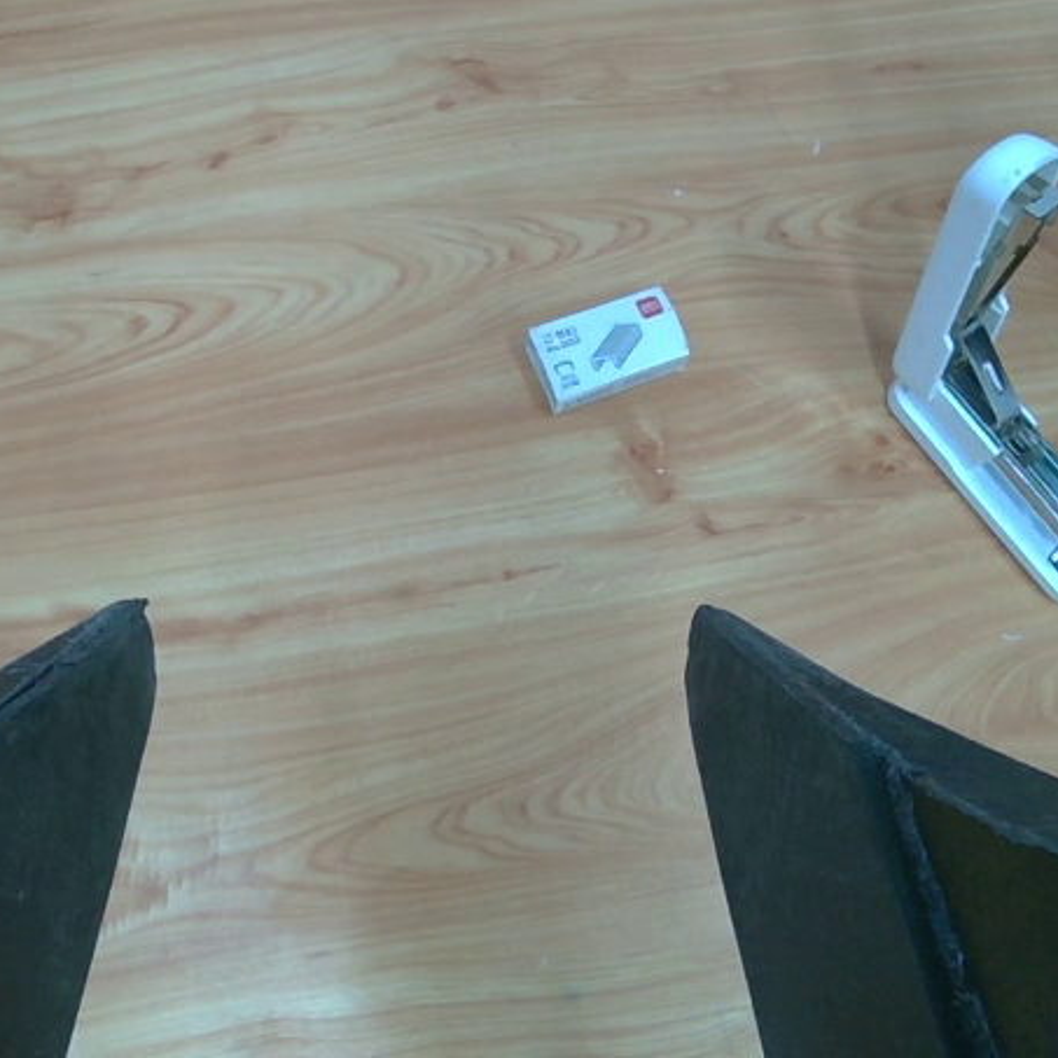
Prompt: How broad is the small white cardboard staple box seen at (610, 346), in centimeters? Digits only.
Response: 3.3

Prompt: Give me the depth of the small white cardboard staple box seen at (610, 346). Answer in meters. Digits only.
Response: 0.373

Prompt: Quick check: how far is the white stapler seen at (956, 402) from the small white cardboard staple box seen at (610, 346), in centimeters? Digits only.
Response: 12.5

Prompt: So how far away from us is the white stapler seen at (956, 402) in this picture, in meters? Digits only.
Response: 0.360

